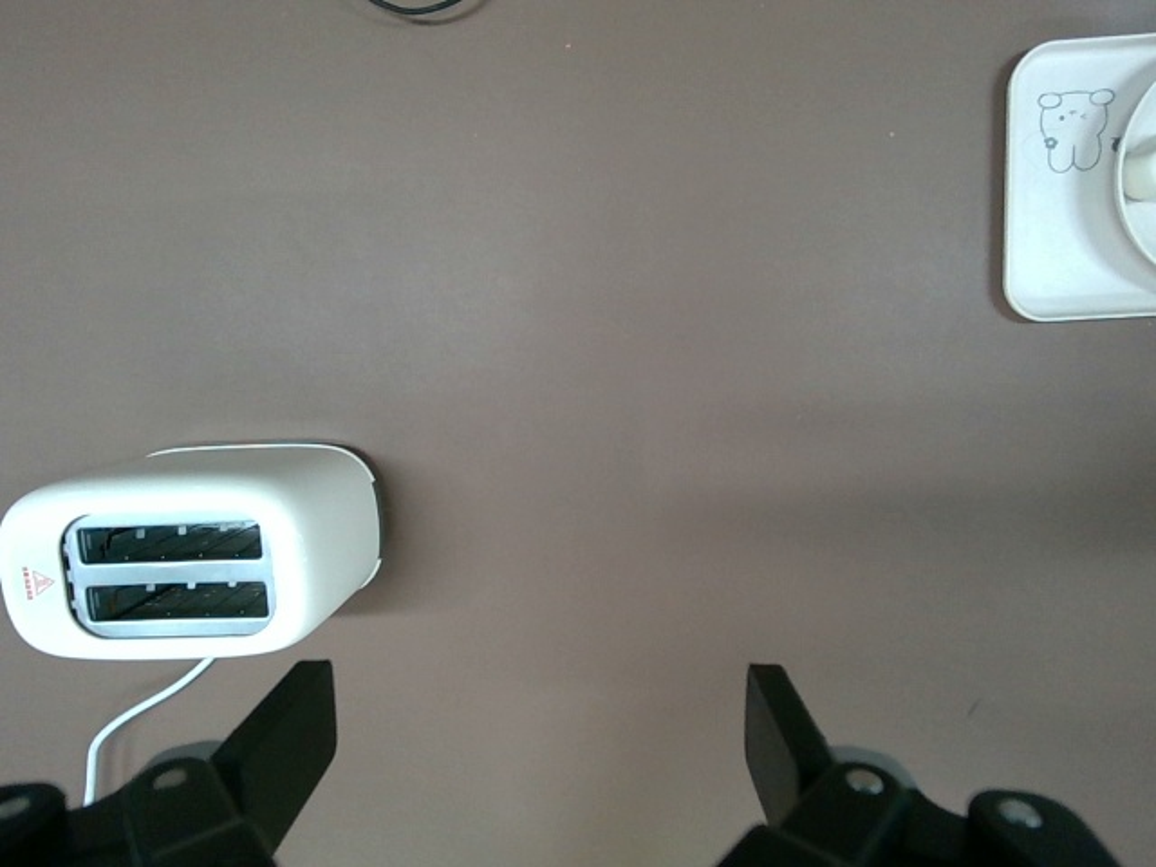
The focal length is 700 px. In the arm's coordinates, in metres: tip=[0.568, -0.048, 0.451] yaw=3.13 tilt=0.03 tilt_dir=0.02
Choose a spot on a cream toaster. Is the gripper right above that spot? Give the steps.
Cream toaster: at (183, 560)
Where the gripper would land: (589, 466)
Offset right in the picture ≈ -0.285 m
Offset up in the picture ≈ -0.046 m
Picture right, in the arm's axes = (cos(yaw), sin(yaw)) = (cos(3.13), sin(3.13)) = (-1.000, 0.012)
Picture up, in the arm's axes = (-sin(yaw), cos(yaw)) = (-0.012, -1.000)
Move = offset right * picture right + offset up * picture up = -0.285 * (-1.000, 0.012) + (-0.046) * (-0.012, -1.000) = (0.286, 0.043) m
New position = tip + move = (0.568, -0.048) + (0.286, 0.043) = (0.854, -0.005) m
Distance to move = sqrt(0.286^2 + 0.043^2) = 0.289 m
Lined up (within 0.02 m)? 0.289 >= 0.02, so no
